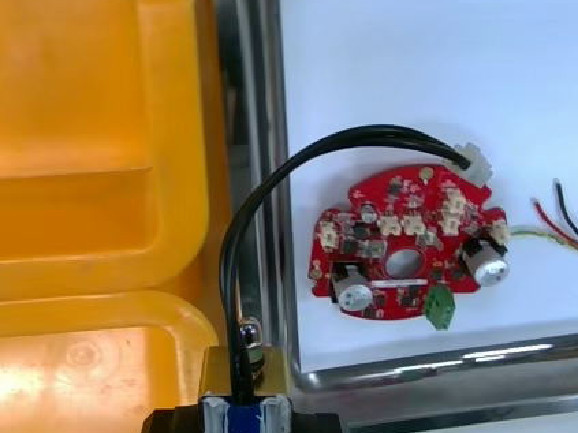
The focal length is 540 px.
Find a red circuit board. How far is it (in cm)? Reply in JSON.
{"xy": [433, 213], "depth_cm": 24.1}
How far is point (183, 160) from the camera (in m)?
0.167
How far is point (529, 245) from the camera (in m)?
0.267
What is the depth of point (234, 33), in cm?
19.7
